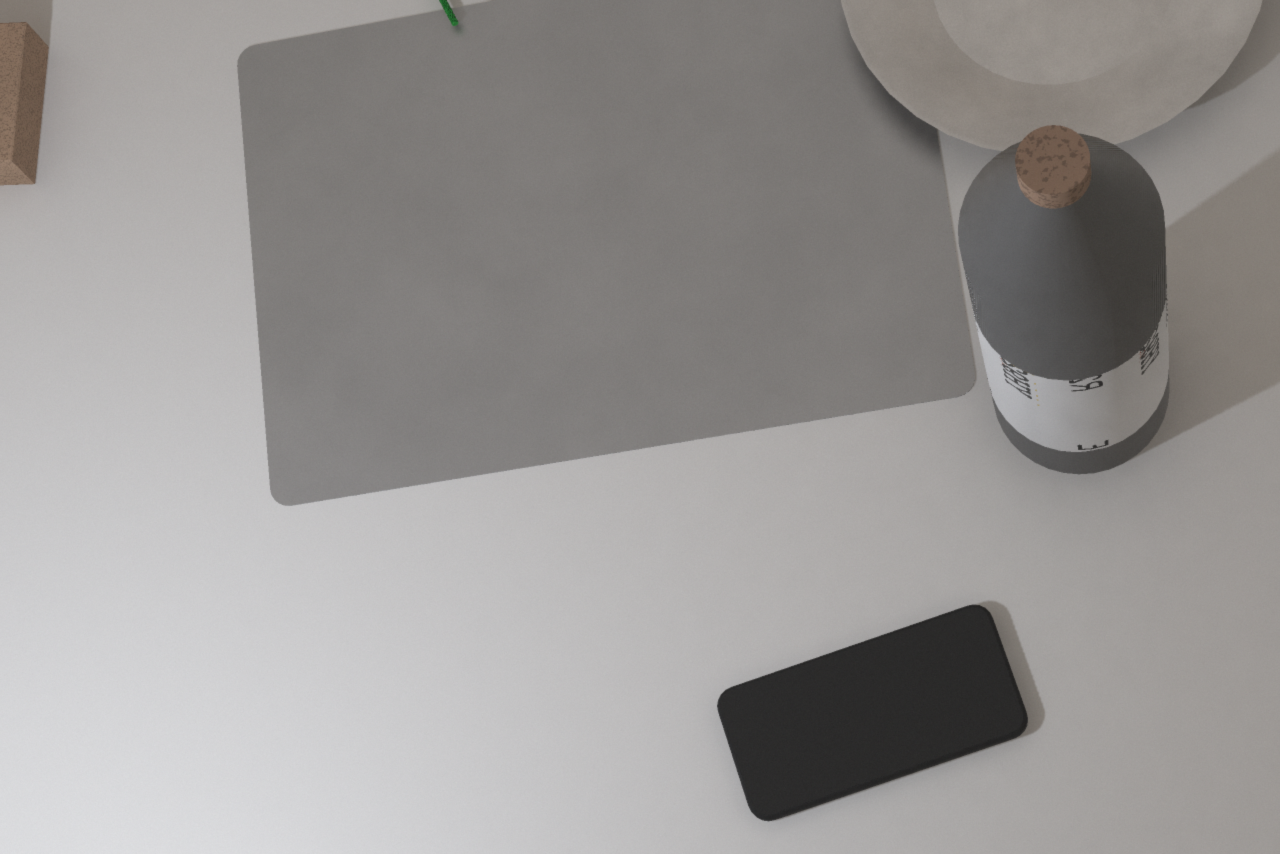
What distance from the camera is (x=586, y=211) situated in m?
1.557

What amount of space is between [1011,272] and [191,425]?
0.513 metres

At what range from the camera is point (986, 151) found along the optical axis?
1528mm

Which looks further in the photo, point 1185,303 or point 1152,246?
point 1185,303

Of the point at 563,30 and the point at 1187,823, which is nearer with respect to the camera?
the point at 1187,823

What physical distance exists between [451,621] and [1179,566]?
0.367 meters

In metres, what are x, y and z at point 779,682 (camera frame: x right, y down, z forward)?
(0.069, 0.126, 1.458)

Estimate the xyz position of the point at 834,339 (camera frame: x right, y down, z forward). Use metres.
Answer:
(0.100, -0.045, 1.512)

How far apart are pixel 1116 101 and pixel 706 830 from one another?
426 millimetres

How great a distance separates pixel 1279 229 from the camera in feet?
4.882

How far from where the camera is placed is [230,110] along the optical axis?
63.50 inches

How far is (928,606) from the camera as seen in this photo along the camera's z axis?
4.804 ft

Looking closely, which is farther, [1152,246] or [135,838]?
[135,838]

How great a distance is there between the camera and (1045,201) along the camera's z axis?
119.4 centimetres

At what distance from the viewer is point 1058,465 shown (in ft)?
4.794

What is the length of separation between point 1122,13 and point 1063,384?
287 mm

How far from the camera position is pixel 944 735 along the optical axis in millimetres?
1436
